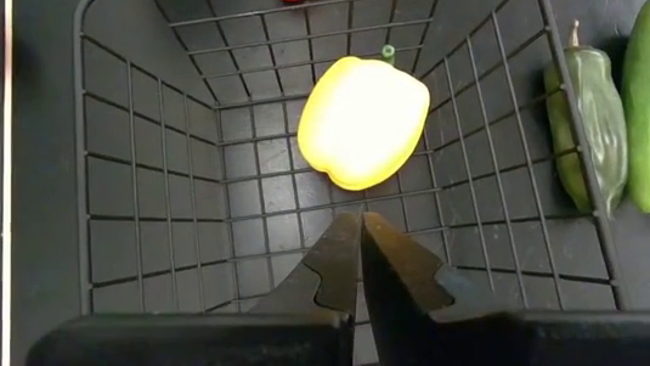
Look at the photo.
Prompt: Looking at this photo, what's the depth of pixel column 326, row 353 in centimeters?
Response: 3.6 centimetres

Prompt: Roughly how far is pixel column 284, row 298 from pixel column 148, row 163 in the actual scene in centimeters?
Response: 26.8 centimetres

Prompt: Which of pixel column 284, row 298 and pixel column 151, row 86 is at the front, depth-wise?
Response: pixel column 284, row 298

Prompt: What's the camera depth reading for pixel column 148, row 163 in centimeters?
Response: 29.7 centimetres

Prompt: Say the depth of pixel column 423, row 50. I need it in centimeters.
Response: 30.4 centimetres

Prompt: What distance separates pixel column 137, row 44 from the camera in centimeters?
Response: 30.9 centimetres

